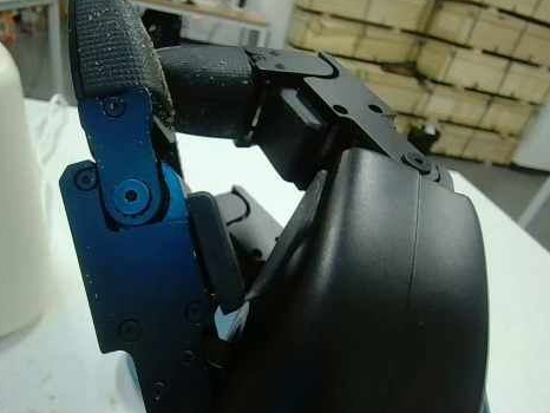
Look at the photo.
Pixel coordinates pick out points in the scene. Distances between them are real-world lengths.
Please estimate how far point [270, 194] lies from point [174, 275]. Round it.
Around 38 cm.
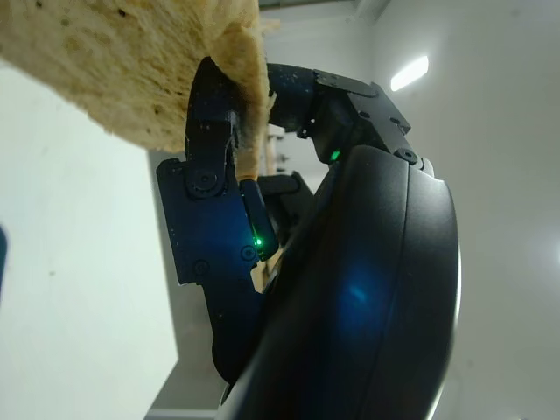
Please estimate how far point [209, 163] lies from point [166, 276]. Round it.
Around 63 cm.
